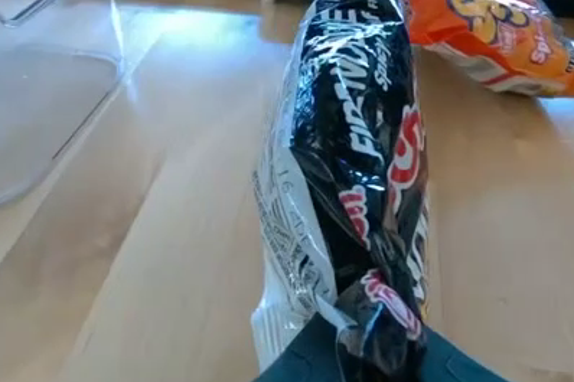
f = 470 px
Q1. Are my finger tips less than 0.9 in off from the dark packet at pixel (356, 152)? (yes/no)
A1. no

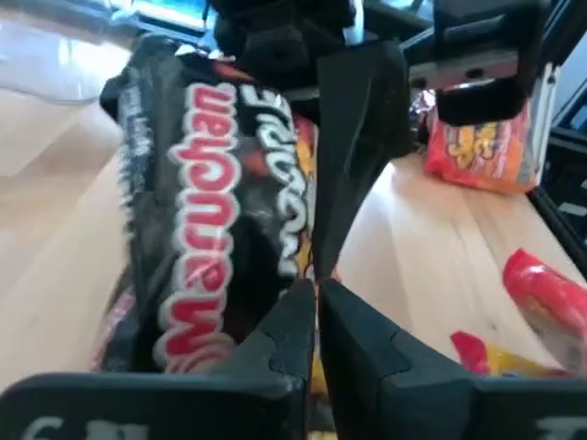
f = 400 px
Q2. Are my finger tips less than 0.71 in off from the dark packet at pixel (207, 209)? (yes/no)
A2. no

